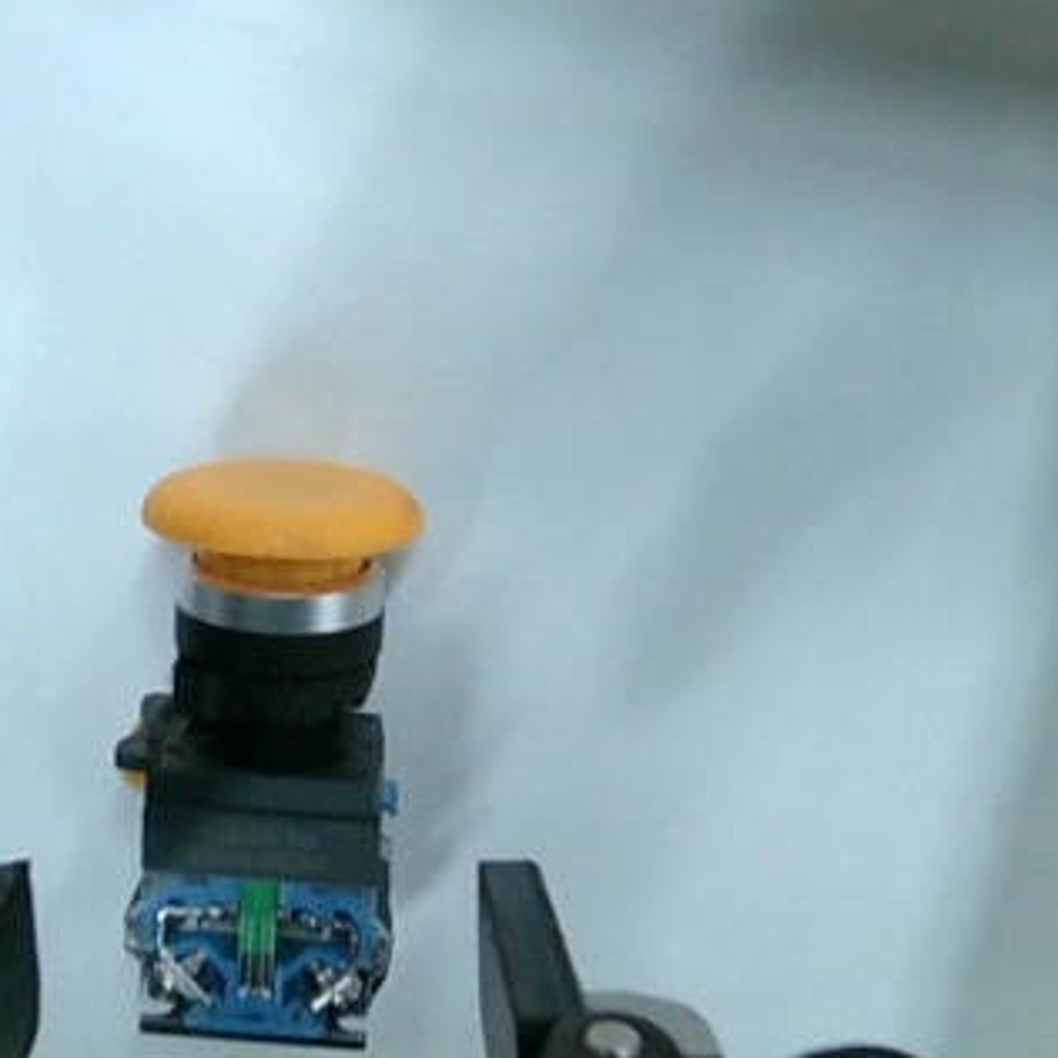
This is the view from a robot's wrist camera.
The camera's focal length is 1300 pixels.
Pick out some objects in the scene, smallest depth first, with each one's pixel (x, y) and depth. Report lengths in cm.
1. yellow push button switch: [266, 523], 21.0 cm
2. orange and black object: [259, 912], 22.0 cm

